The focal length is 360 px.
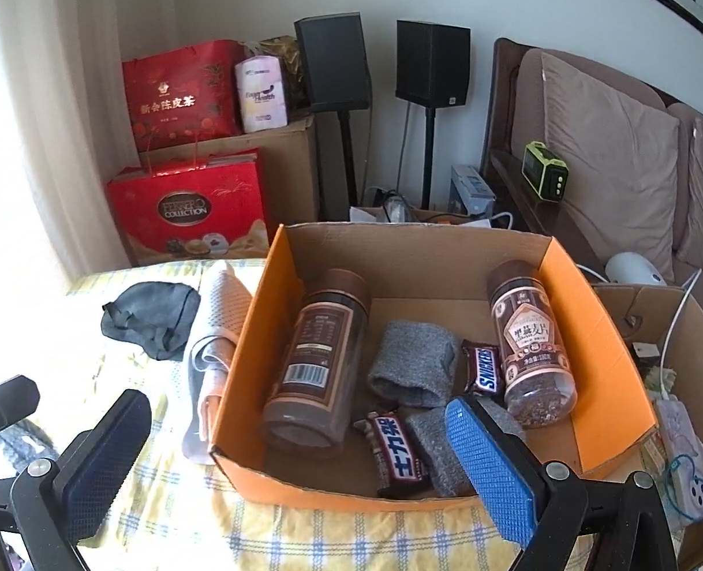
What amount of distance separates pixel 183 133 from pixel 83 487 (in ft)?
2.352

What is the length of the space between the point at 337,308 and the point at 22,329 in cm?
45.9

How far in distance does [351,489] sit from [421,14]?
1064mm

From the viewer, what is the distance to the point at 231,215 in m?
0.652

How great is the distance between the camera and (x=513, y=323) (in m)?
0.291

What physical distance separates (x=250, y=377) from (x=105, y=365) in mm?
213

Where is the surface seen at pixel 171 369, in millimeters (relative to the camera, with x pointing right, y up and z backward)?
(-170, -81, -302)

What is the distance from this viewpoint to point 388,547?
0.642ft

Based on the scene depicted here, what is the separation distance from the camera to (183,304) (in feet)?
1.087

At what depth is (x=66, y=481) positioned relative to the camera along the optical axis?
0.049m

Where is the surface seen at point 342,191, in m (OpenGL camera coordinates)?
(-0.022, 0.271, -1.002)

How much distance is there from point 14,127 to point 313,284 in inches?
17.99

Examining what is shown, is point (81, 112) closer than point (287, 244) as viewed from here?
No

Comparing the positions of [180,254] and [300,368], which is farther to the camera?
[180,254]

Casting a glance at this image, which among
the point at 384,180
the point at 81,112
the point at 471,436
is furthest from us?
the point at 384,180

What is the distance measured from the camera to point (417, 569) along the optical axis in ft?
0.597

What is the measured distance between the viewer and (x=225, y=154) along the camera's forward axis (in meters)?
0.630

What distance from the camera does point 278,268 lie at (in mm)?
311

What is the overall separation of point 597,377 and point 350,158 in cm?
77.3

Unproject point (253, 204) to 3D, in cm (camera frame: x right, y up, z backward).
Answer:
(-18.4, 15.4, -64.3)

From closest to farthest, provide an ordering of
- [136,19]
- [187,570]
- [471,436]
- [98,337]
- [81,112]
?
[471,436] → [187,570] → [98,337] → [81,112] → [136,19]

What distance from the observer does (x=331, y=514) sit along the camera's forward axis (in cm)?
21.6
